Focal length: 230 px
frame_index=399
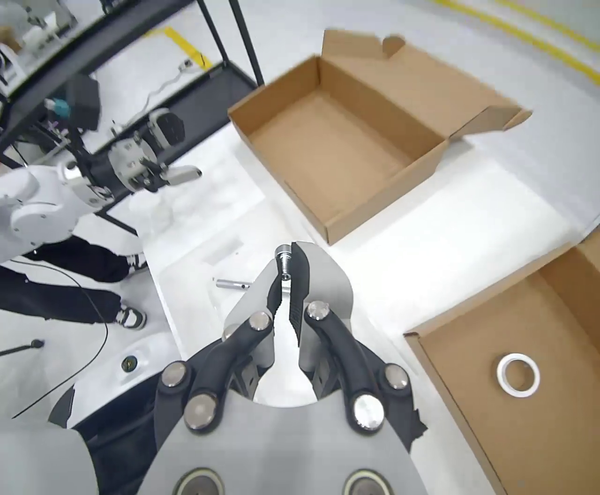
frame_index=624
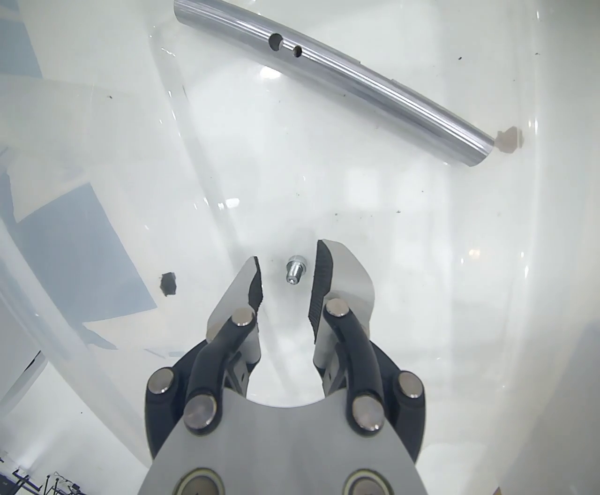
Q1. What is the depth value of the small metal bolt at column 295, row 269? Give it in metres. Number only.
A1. 0.143

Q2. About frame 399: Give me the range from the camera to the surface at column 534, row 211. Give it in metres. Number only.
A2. 0.312

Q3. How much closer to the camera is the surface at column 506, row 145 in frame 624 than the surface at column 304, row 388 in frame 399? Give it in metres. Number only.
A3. 0.198

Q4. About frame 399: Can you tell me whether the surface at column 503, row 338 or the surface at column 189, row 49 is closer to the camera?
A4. surface at column 503, row 338

